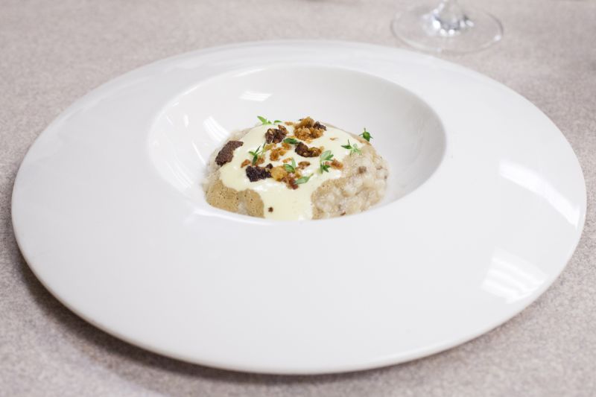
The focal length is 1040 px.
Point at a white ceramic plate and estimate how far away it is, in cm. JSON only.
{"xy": [258, 270], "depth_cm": 45.6}
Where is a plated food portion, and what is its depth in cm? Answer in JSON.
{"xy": [296, 171], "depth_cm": 52.9}
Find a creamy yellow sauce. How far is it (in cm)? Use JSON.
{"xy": [279, 189], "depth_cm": 52.2}
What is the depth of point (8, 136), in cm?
61.7
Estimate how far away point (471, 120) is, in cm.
54.8
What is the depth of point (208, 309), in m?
0.44
